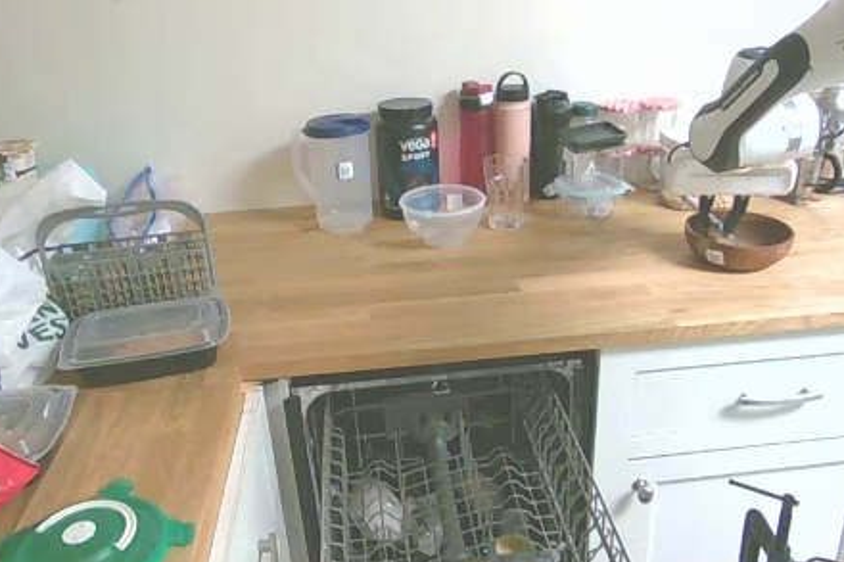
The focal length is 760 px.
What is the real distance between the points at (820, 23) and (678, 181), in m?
0.398
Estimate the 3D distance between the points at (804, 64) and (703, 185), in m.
0.375
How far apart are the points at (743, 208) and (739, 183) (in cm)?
6.1
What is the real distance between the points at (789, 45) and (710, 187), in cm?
37.8
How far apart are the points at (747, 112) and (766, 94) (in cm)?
4.0
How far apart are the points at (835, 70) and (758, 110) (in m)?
0.102
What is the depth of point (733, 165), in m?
1.059
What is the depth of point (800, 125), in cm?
103.9
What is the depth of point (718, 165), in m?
1.060
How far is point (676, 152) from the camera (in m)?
1.225
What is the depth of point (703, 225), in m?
1.307
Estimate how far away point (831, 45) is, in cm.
86.5
